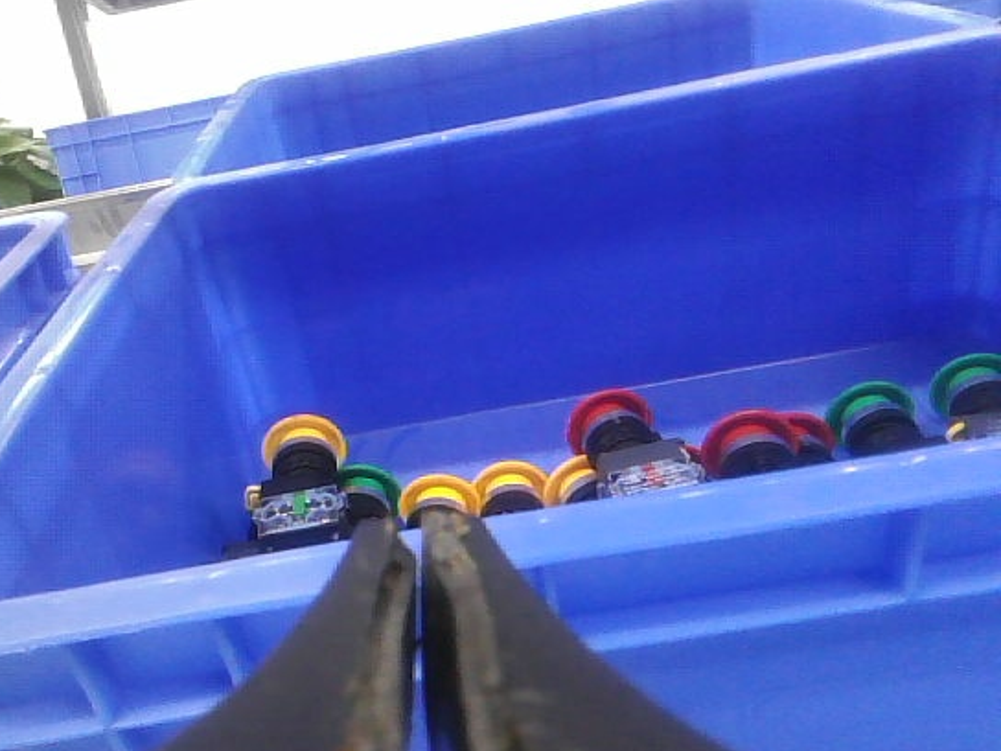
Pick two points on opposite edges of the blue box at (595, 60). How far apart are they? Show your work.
Physical size ≈ 43.3 cm
Edge pixels: (202, 137), (902, 1)
Size in pixels = √((902 - 202)² + (137 - 1)²) = 713 px
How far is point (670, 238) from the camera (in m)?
0.468
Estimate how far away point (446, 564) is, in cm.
10.0
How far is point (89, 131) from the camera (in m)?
1.476
